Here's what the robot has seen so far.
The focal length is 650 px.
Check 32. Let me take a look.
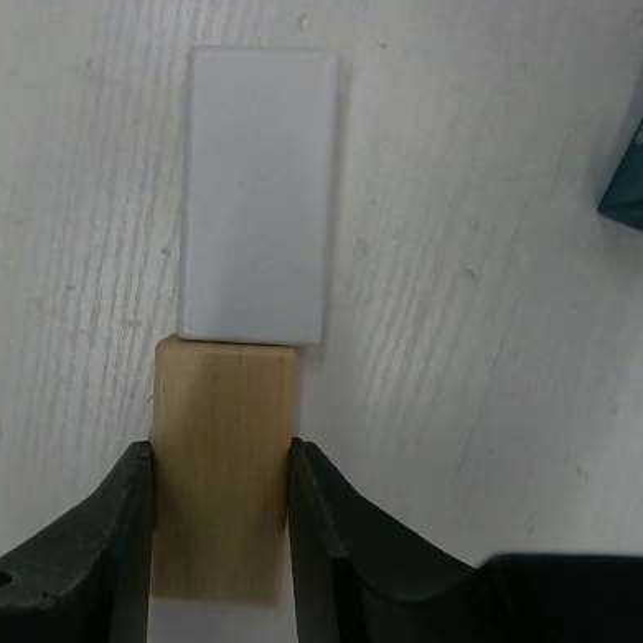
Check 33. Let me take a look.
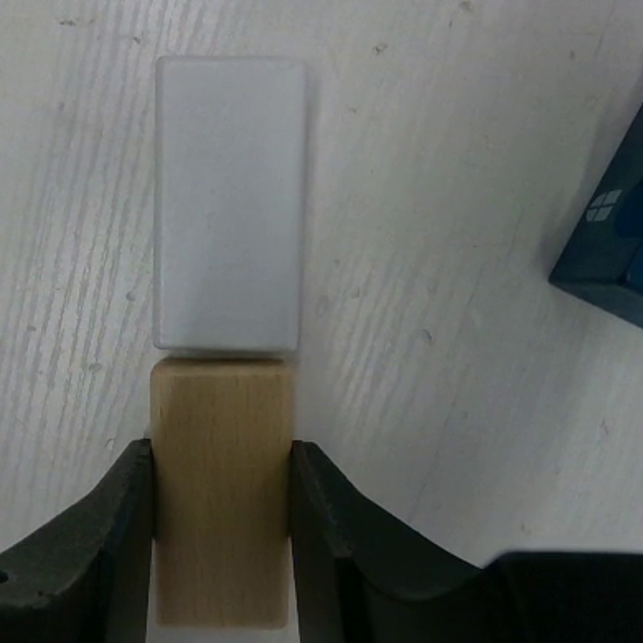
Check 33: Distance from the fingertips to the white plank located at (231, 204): 53 millimeters.
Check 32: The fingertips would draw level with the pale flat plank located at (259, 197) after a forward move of 29 millimeters.
